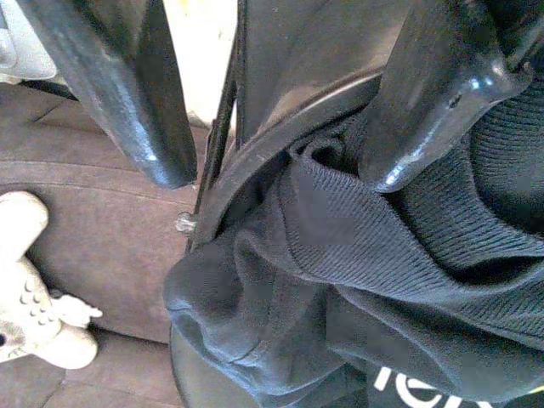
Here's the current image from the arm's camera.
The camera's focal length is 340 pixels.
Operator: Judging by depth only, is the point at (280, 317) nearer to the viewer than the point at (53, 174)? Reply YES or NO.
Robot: YES
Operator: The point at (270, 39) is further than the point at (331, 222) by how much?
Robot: By about 253 millimetres.
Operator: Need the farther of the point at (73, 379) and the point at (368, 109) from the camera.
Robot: The point at (73, 379) is farther.
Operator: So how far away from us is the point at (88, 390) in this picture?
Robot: It's roughly 792 millimetres from the lens.
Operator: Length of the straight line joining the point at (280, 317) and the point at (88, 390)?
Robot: Looks like 858 millimetres.
